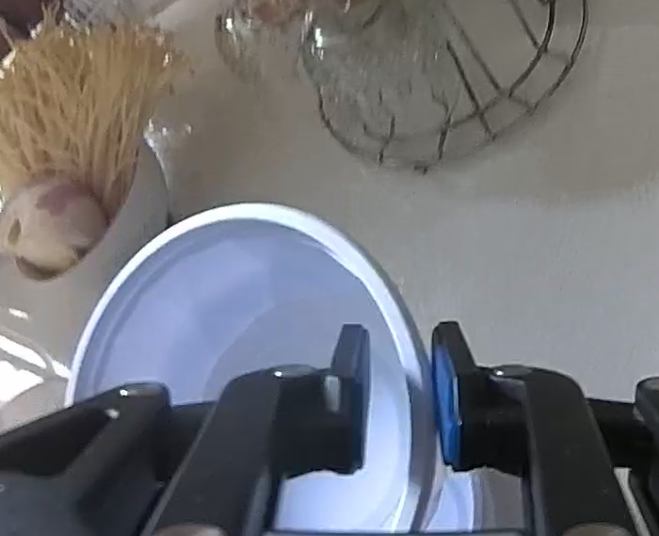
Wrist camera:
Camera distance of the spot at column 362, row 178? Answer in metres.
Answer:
Approx. 0.377 m
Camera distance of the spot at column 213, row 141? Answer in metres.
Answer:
Approx. 0.462 m
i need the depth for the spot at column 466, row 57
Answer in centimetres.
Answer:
Approx. 36.0 cm
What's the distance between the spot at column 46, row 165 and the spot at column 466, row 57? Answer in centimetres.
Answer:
Approx. 25.8 cm
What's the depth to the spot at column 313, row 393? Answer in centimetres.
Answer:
Approx. 10.2 cm
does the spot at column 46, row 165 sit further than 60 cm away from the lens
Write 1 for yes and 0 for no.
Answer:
0
